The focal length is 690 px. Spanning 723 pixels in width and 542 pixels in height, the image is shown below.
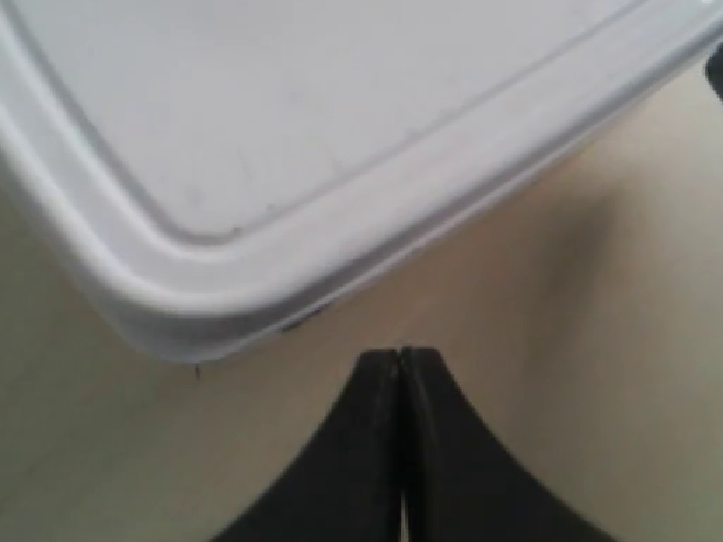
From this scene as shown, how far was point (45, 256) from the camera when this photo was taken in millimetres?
176

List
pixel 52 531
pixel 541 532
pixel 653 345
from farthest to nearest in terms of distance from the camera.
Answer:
pixel 653 345 → pixel 52 531 → pixel 541 532

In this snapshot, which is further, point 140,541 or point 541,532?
point 140,541

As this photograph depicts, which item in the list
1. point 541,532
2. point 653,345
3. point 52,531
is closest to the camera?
point 541,532

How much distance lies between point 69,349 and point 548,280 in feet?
0.40

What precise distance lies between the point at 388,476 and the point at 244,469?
3.67 inches

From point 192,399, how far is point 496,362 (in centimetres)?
7.6

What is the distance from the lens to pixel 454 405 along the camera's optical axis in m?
0.10

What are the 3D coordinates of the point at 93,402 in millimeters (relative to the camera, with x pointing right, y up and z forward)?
(-63, -31, 169)

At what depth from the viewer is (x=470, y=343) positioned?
0.592 feet

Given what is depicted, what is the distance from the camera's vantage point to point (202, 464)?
0.17 m

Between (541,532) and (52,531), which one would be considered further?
(52,531)

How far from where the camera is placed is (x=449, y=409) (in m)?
0.09

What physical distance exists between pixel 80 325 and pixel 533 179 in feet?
0.40

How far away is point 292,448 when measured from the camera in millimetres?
170

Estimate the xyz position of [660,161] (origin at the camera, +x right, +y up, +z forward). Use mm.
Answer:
(88, 32, 199)

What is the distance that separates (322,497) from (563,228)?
0.14 meters

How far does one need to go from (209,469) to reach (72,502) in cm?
3.0

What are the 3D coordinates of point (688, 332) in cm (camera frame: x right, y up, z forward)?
(8.9, -1.7, 18.7)

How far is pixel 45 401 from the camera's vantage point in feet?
0.55

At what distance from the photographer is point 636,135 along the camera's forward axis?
0.658ft

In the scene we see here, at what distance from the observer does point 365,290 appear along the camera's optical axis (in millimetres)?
182

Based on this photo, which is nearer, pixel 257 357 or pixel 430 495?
pixel 430 495
